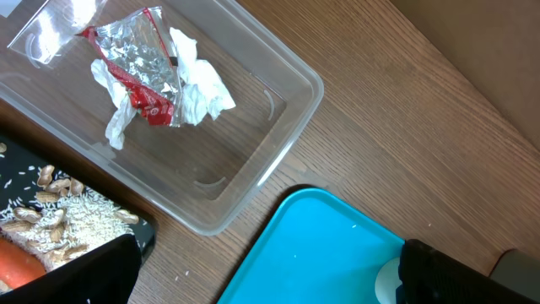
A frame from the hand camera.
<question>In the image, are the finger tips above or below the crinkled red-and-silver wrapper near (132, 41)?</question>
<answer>below</answer>
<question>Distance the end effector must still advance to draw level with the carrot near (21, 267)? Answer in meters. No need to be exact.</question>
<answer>0.13</answer>
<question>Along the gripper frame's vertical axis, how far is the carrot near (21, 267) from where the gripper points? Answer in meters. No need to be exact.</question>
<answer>0.16 down</answer>
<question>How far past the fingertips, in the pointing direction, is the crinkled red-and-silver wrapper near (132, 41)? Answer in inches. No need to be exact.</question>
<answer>9</answer>
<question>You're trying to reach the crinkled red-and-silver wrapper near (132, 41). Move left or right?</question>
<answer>left</answer>
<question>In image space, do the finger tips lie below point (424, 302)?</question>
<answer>no</answer>
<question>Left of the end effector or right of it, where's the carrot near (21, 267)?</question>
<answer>left</answer>
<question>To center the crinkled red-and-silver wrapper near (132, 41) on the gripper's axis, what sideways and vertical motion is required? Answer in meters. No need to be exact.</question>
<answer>0.14 left, 0.05 up</answer>
